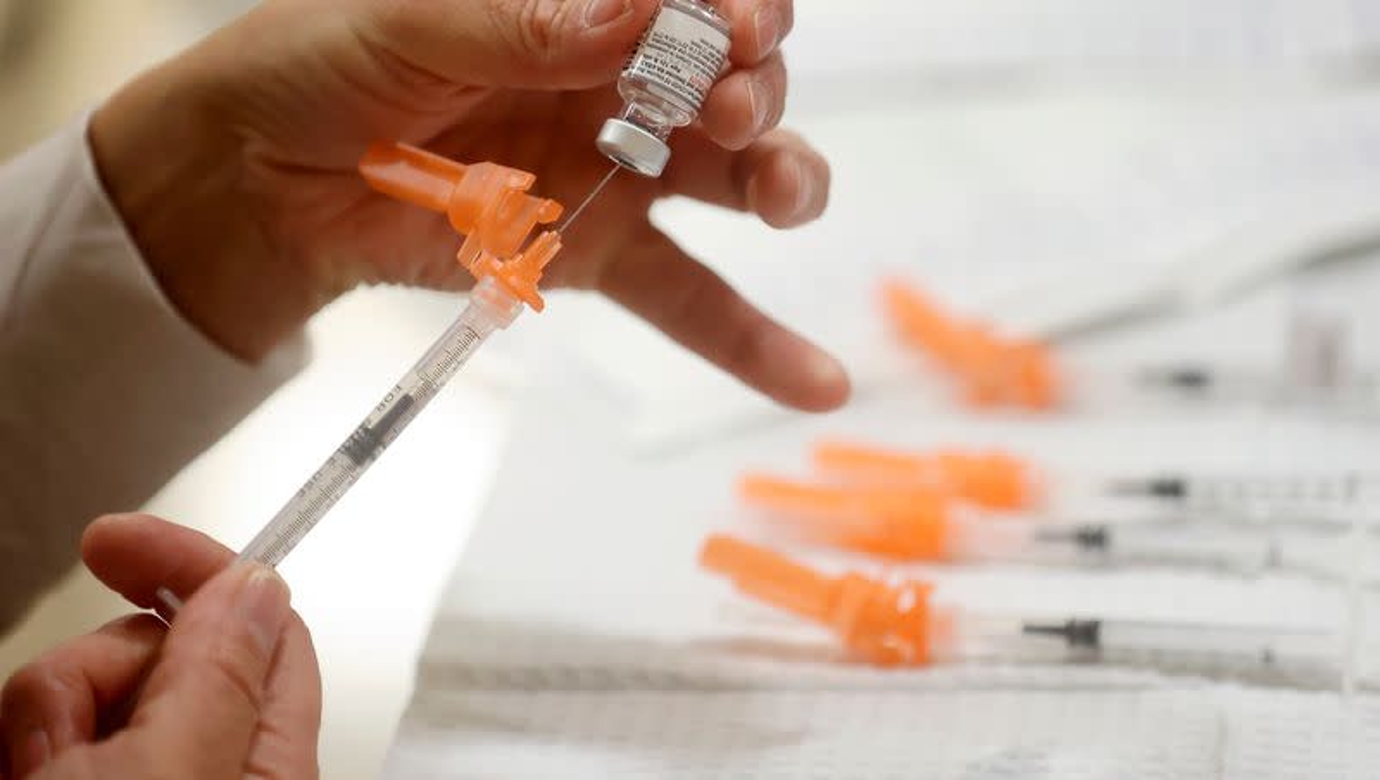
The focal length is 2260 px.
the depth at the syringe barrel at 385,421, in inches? The syringe barrel at 385,421 sits 17.1 in from the camera.
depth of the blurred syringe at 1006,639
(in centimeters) Relative to the camera, the blurred syringe at 1006,639 sits at a depth of 47.8 cm.
